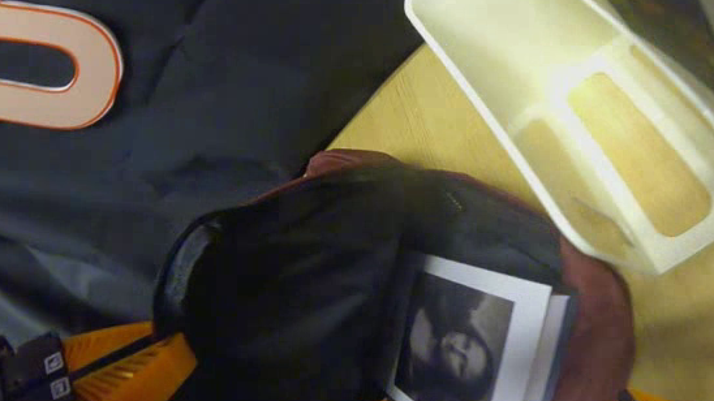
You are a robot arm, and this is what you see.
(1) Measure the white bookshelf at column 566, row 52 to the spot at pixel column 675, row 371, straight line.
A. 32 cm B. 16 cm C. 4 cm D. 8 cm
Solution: A. 32 cm
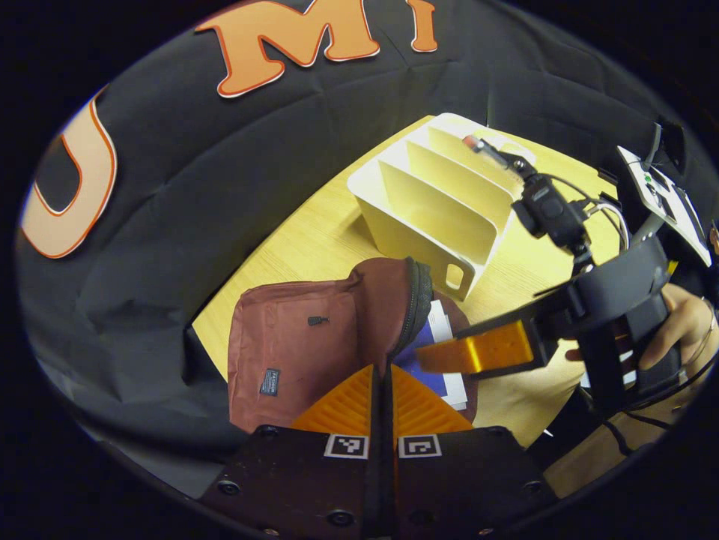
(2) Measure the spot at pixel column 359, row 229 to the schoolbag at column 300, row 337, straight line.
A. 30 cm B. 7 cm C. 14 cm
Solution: A. 30 cm
